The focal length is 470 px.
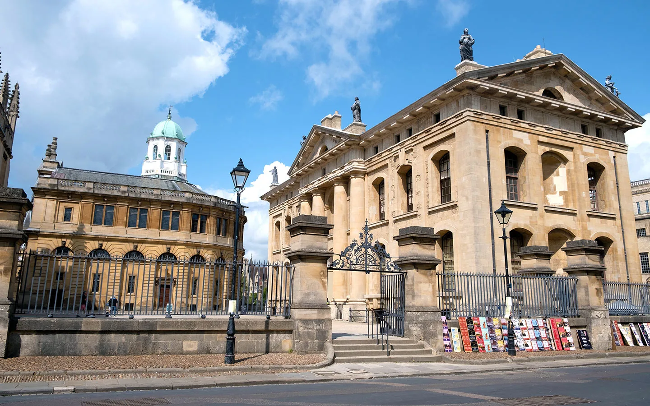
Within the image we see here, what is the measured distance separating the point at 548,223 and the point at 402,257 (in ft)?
46.2

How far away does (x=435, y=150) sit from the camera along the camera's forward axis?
1083 inches

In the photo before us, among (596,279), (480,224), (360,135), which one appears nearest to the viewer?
(596,279)

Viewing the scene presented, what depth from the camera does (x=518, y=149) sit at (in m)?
26.5

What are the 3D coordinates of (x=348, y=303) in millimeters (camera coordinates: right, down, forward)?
(1607, 6972, 32531)

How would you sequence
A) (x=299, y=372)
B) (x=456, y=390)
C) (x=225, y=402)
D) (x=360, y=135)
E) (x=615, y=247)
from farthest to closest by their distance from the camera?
(x=360, y=135) > (x=615, y=247) > (x=299, y=372) > (x=456, y=390) > (x=225, y=402)

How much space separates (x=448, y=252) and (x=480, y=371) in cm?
1376

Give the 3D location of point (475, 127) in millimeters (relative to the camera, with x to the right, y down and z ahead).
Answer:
(8000, -4018, 25016)

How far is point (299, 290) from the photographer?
14.3 meters

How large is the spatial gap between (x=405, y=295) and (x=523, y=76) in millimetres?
17753

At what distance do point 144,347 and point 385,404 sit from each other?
23.2ft

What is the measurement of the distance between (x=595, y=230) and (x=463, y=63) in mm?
12609

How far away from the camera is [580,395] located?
964cm

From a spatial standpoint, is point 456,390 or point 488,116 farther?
point 488,116

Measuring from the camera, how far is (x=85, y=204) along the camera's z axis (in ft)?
153

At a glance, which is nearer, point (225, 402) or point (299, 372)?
point (225, 402)

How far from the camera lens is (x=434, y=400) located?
346 inches

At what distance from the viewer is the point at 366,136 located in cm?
3378

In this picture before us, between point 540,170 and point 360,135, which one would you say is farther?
point 360,135

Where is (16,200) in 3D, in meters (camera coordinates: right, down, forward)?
(-7.83, -0.07, 11.95)

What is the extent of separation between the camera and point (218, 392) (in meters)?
9.52

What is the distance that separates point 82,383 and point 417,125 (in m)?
24.1

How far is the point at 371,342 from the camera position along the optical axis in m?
15.2
